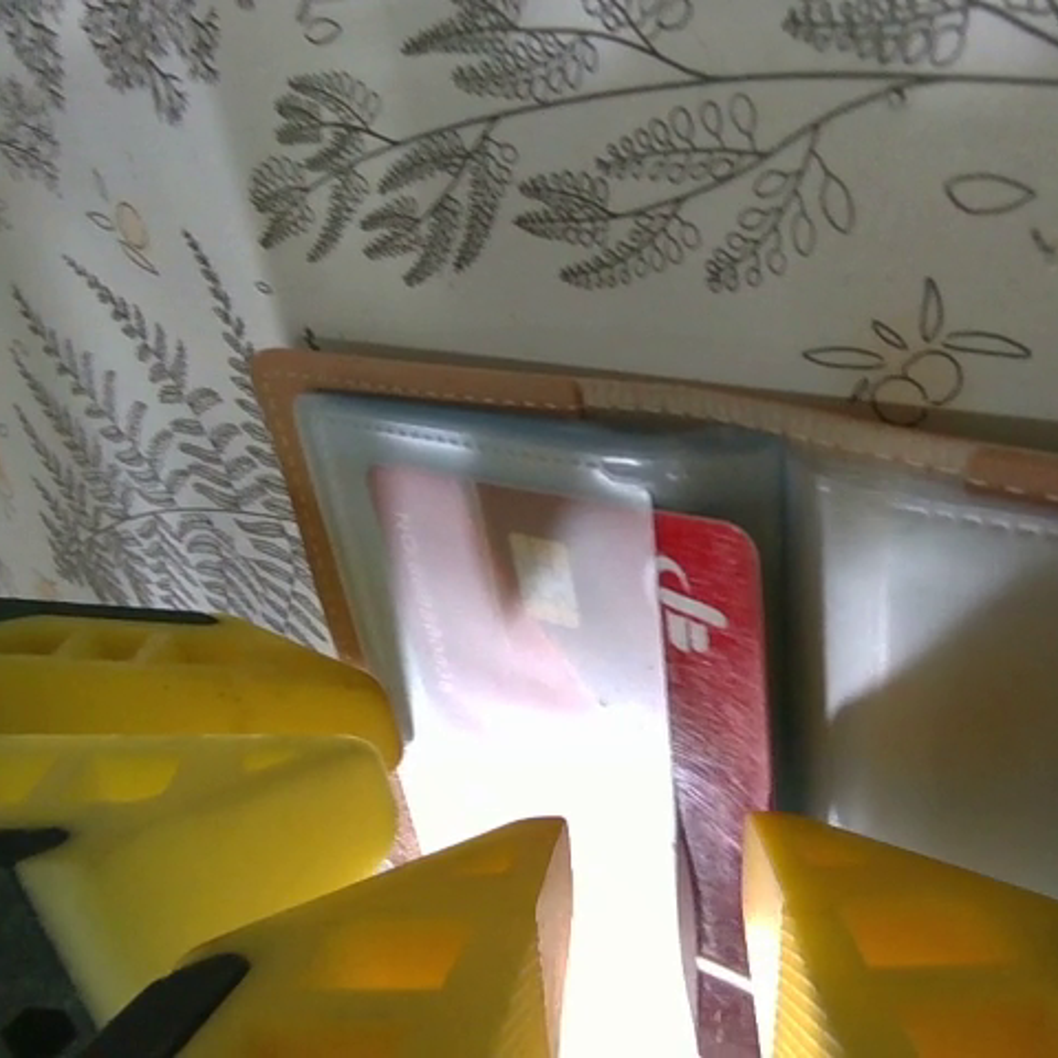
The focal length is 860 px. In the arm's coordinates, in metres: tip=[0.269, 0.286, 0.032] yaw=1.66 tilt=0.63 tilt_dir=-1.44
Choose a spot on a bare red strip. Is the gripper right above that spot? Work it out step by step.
Bare red strip: at (719, 640)
Spot straight below the gripper: (699, 810)
Error right in the picture ≈ 0.002 m
Error up in the picture ≈ 0.026 m
Picture right, in the arm's axes = (cos(yaw), sin(yaw)) = (cos(1.66), sin(1.66)) = (-0.089, 0.996)
Picture up, in the arm's axes = (-sin(yaw), cos(yaw)) = (-0.996, -0.089)
Move = error right * picture right + error up * picture up = 0.002 * (-0.089, 0.996) + 0.026 * (-0.996, -0.089) = (-0.026, 0.000) m
Goal = tip + move = (0.269, 0.286) + (-0.026, 0.000) = (0.243, 0.286) m
Distance to move = sqrt((-0.026)^2 + 0.000^2) = 0.026 m
Lined up (within 0.02 m)? 0.026 >= 0.02, so no
